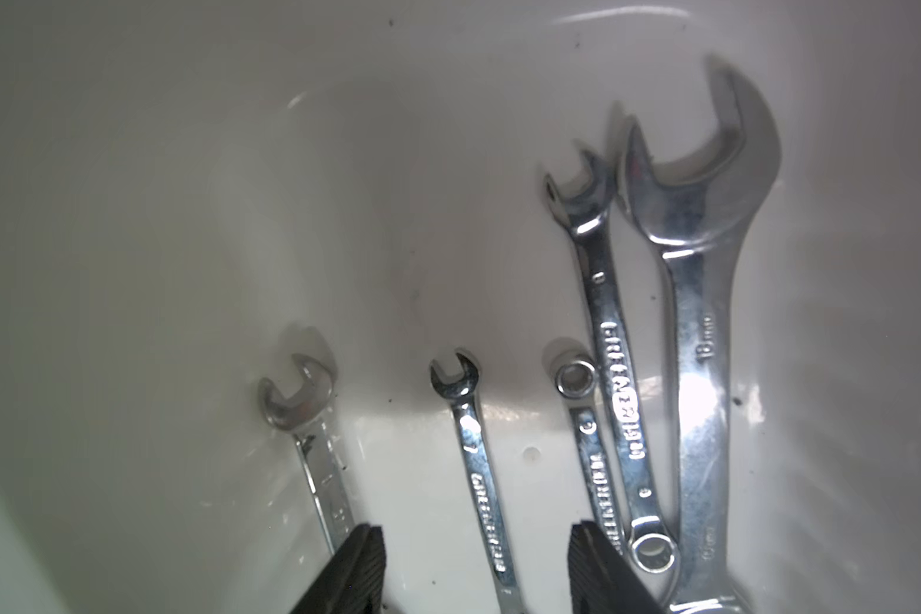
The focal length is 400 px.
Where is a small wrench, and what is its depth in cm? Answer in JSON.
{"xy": [581, 212], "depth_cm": 9.8}
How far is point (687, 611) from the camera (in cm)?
13.3
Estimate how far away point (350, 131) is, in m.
0.10
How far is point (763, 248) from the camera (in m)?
0.10
